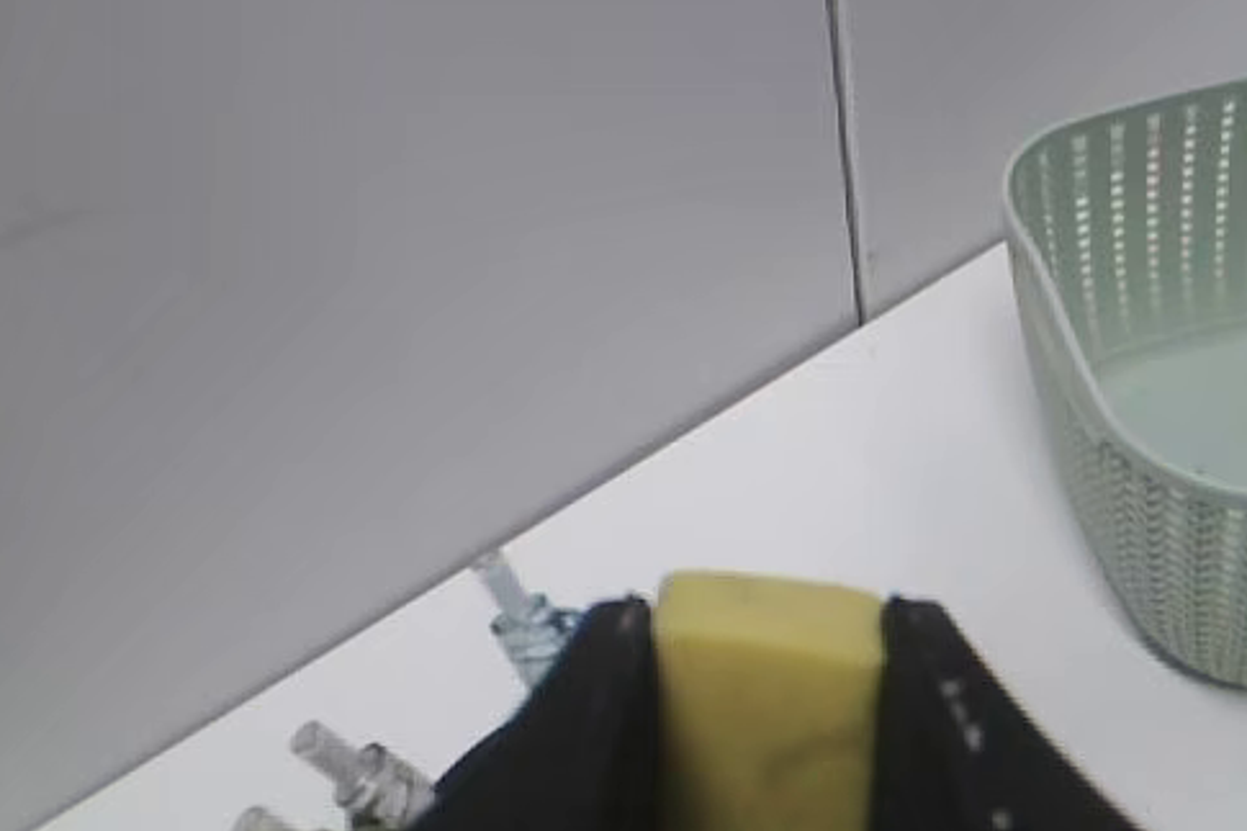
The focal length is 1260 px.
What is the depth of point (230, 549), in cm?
33.6
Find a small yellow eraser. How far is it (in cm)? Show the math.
Pixel: (767, 659)
Edge pixels: (662, 764), (870, 775)
Apparent span = √((870 - 662)² + (775 - 764)²) = 208 px
Real span ≈ 1.7 cm
Distance = focal length · real span / apparent span = 1260 · 1.7 / 208 = 10.3 cm
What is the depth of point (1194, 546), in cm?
27.0
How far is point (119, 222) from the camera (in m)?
0.278
